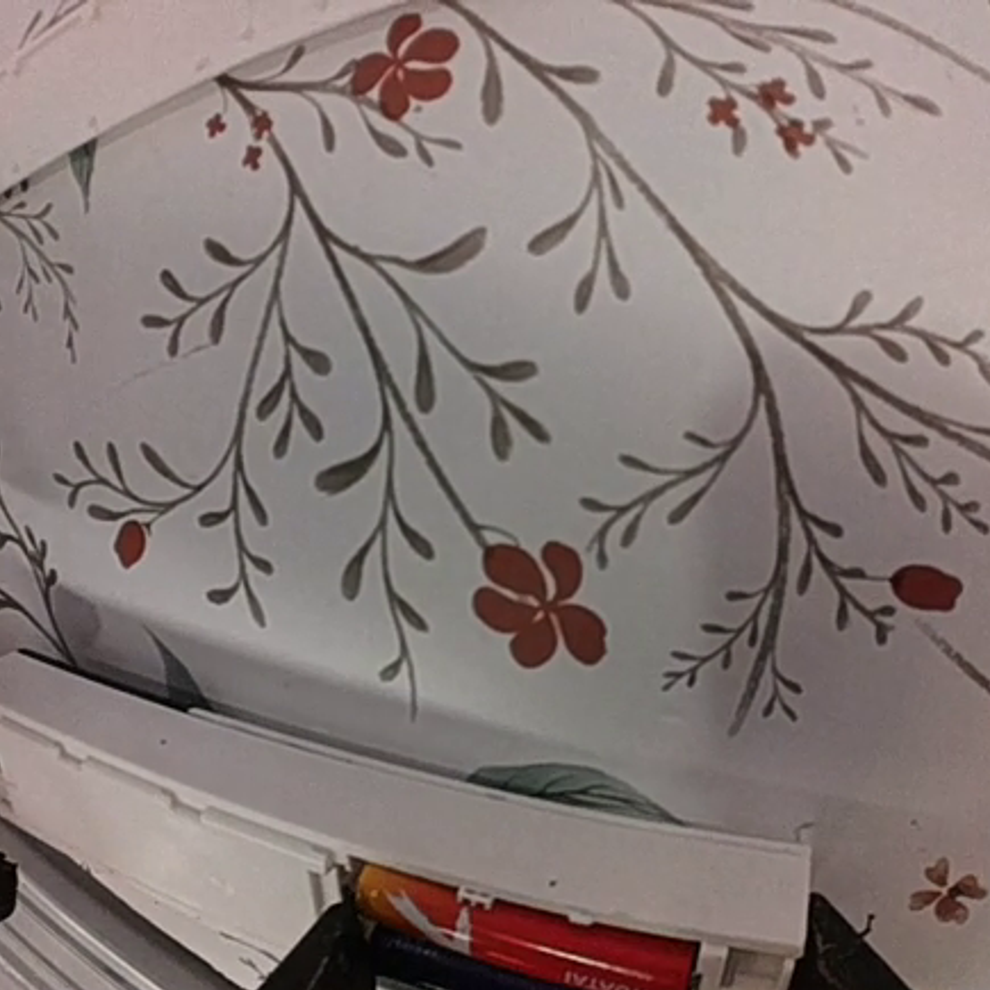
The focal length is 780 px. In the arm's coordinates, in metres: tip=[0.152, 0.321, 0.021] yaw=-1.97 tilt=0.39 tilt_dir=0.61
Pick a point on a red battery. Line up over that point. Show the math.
Red battery: pixel (606, 961)
Where the gripper would land: (578, 938)
Error right in the image ≈ 0.007 m
Error up in the image ≈ 0.005 m (measured parallel to the ground, though from here the point appears below the landing spot)
Image right, in the arm's axes = (cos(yaw), sin(yaw)) = (cos(-1.97), sin(-1.97)) = (-0.389, -0.921)
Image up, in the arm's axes = (-sin(yaw), cos(yaw)) = (0.921, -0.389)
Move = error right · image right + error up · image up = 0.007 · (-0.389, -0.921) + 0.005 · (0.921, -0.389) = (0.002, -0.008) m
Target = tip + move = (0.152, 0.321) + (0.002, -0.008) = (0.154, 0.313) m
Length of the move = √(0.002² + (-0.008)²) = 0.008 m
Already lined up (within 0.02 m)? 0.008 < 0.02, so yes
